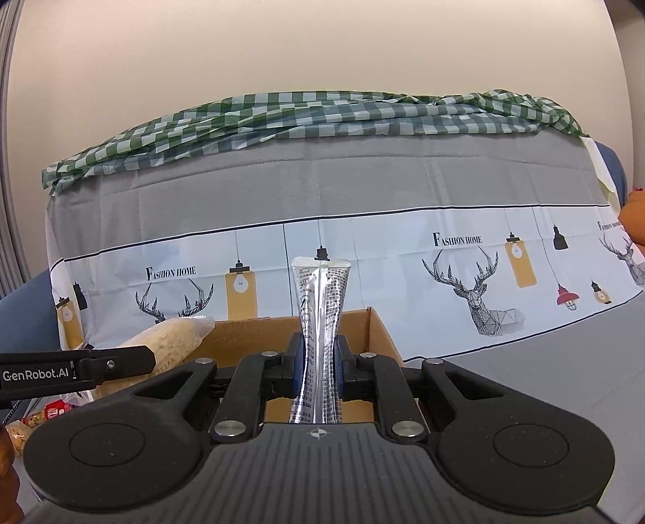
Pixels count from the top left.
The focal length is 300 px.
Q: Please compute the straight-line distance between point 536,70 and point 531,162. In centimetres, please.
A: approximately 48.7 centimetres
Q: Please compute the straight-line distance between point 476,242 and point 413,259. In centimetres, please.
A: approximately 16.1 centimetres
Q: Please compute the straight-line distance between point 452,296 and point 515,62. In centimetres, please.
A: approximately 88.8 centimetres
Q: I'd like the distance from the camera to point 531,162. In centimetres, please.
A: approximately 64.0 centimetres
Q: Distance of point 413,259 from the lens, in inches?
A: approximately 23.3 inches
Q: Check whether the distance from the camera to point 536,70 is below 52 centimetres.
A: nope
